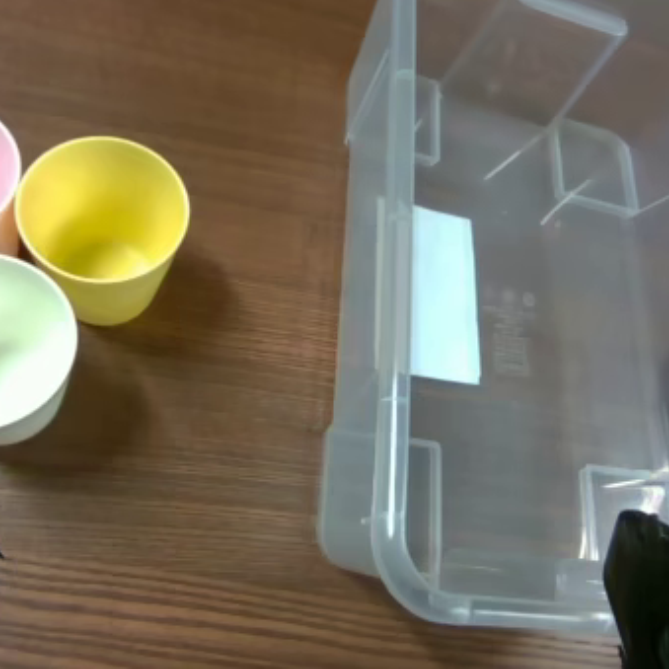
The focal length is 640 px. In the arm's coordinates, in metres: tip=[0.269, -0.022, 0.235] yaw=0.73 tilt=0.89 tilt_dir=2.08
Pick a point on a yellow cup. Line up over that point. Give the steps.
Yellow cup: pixel (101, 196)
Spot straight below the gripper: (167, 576)
Gap right in the image ≈ -0.054 m
Gap up in the image ≈ 0.184 m
Image right, in the arm's axes = (cos(yaw), sin(yaw)) = (cos(0.73), sin(0.73)) = (0.745, 0.667)
Image up, in the arm's axes = (-sin(yaw), cos(yaw)) = (-0.667, 0.745)
Move = gap right · image right + gap up · image up = -0.054 · (0.745, 0.667) + 0.184 · (-0.667, 0.745) = (-0.163, 0.101) m
Target = tip + move = (0.269, -0.022) + (-0.163, 0.101) = (0.106, 0.079) m
Distance to move = √((-0.163)² + 0.101²) = 0.192 m
Lined up before the move (within 0.02 m)? 0.192 ≥ 0.02, so no
